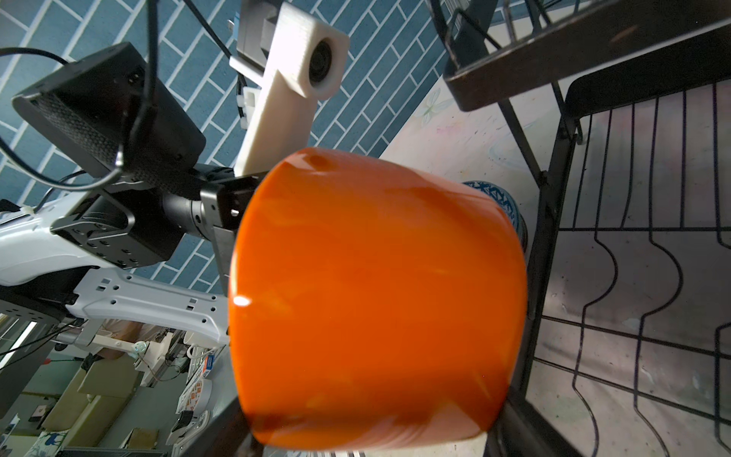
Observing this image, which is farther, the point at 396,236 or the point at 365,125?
the point at 365,125

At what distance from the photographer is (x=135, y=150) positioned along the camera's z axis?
134mm

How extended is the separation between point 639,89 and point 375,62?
1.703 ft

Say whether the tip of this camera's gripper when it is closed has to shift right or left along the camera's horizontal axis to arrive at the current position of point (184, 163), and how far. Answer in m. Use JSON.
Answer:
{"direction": "left", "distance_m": 0.111}

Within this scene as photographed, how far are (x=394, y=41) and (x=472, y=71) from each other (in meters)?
0.647

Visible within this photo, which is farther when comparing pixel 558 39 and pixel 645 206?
pixel 645 206

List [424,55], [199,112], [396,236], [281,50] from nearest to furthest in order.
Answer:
[396,236], [281,50], [199,112], [424,55]

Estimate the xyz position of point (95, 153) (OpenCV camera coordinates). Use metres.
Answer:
(-0.143, -0.042, 0.133)

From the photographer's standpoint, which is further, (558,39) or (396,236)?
(558,39)

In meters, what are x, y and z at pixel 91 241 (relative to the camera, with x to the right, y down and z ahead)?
(-0.196, 0.001, 0.180)

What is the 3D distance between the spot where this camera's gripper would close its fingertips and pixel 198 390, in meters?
0.877

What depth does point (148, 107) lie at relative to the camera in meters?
0.132

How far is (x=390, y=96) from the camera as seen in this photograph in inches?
26.79

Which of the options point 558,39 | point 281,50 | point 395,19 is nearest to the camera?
point 558,39

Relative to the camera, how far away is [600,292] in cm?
23.7

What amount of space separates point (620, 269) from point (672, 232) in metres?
0.047

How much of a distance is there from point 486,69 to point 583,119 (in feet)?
1.089

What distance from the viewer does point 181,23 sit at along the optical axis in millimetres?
468

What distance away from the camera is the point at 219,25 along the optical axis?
49.0 cm

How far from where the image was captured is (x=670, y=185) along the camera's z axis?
9.34 inches

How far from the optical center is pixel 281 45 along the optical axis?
11.3cm

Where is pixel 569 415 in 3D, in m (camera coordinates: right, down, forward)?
(0.166, 0.138, 0.216)

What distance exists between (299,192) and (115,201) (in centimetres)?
18.6

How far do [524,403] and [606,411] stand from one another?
22.2cm

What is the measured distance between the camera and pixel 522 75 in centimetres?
9.6

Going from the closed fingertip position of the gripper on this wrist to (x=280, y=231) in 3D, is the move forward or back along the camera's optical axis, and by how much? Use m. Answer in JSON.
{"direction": "back", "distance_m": 0.036}

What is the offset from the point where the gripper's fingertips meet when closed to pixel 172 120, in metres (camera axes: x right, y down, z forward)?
(-0.111, -0.113, 0.049)
